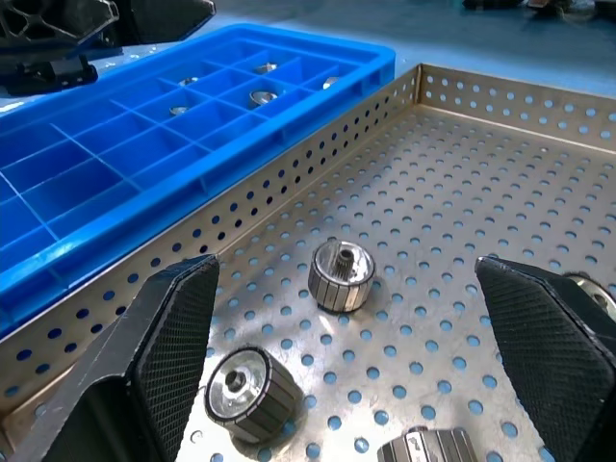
For pixel x=580, y=161 versus pixel x=191, y=305, the deeper object is pixel x=580, y=161.
Seen from the camera, pixel x=165, y=176 lies at a depth of 277 mm.
Taking depth into account, pixel x=191, y=305 and pixel x=165, y=176 are 220 mm apart.
The distance from the camera to pixel x=500, y=178 comes out to 281 mm.
